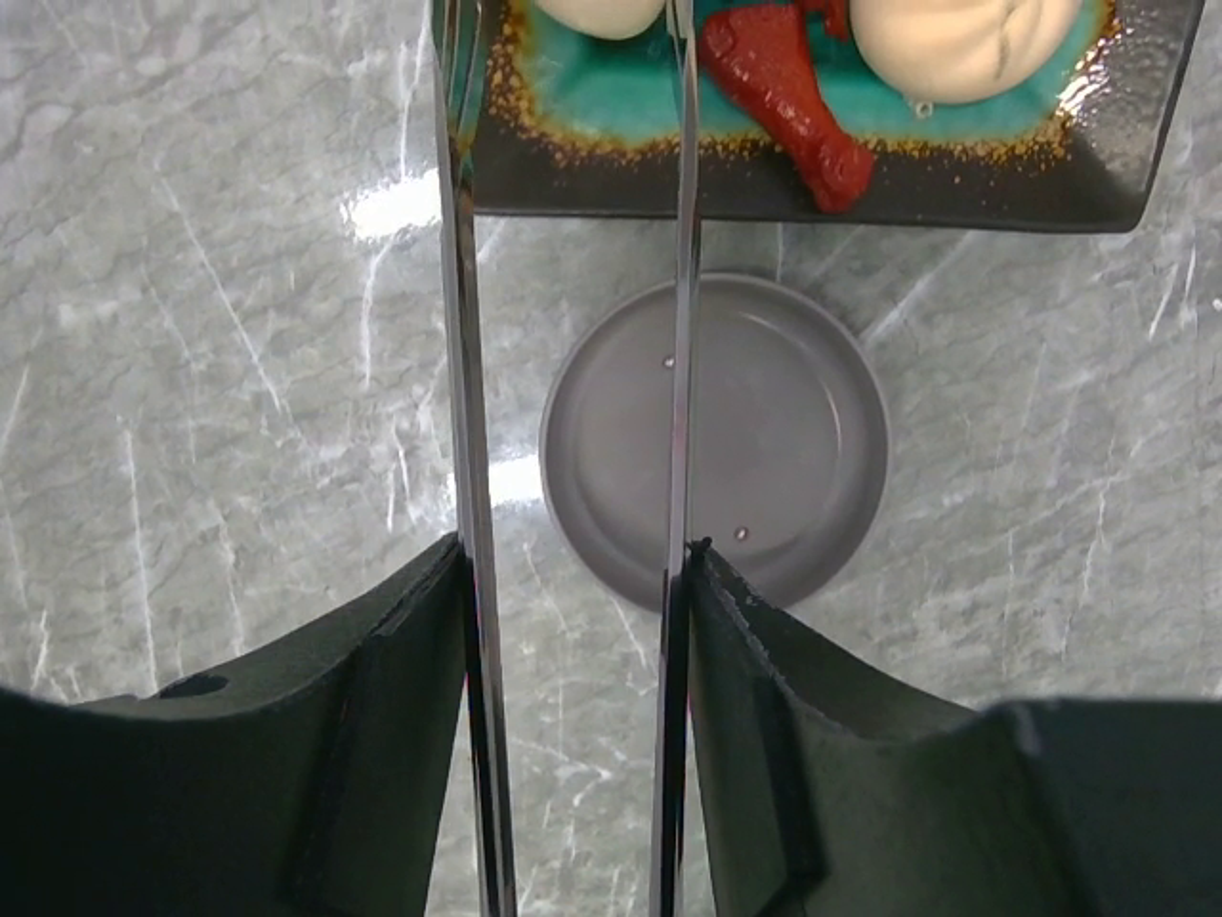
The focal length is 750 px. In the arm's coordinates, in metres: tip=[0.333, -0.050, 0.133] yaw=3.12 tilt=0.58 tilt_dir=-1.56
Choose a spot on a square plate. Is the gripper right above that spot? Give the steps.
Square plate: pixel (1058, 153)
Where the gripper would land: (600, 419)
Error right in the image ≈ 0.134 m
Error up in the image ≈ 0.086 m
Image right, in the arm's axes = (cos(yaw), sin(yaw)) = (cos(3.12), sin(3.12)) = (-1.000, 0.022)
Image up, in the arm's axes = (-sin(yaw), cos(yaw)) = (-0.022, -1.000)
Move = error right × image right + error up × image up = 0.134 × (-1.000, 0.022) + 0.086 × (-0.022, -1.000) = (-0.136, -0.083) m
Goal = tip + move = (0.333, -0.050) + (-0.136, -0.083) = (0.197, -0.133) m
Distance to move = √((-0.136)² + (-0.083)²) = 0.159 m
Lined up (within 0.02 m)? 0.159 ≥ 0.02, so no
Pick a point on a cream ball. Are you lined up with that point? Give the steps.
Cream ball: pixel (951, 52)
Where the gripper would land: (600, 419)
Error right in the image ≈ 0.092 m
Error up in the image ≈ 0.108 m
Image right, in the arm's axes = (cos(yaw), sin(yaw)) = (cos(3.12), sin(3.12)) = (-1.000, 0.022)
Image up, in the arm's axes = (-sin(yaw), cos(yaw)) = (-0.022, -1.000)
Move = error right × image right + error up × image up = 0.092 × (-1.000, 0.022) + 0.108 × (-0.022, -1.000) = (-0.094, -0.106) m
Goal = tip + move = (0.333, -0.050) + (-0.094, -0.106) = (0.239, -0.156) m
Distance to move = √((-0.094)² + (-0.106)²) = 0.142 m
Lined up (within 0.02 m)? 0.142 ≥ 0.02, so no
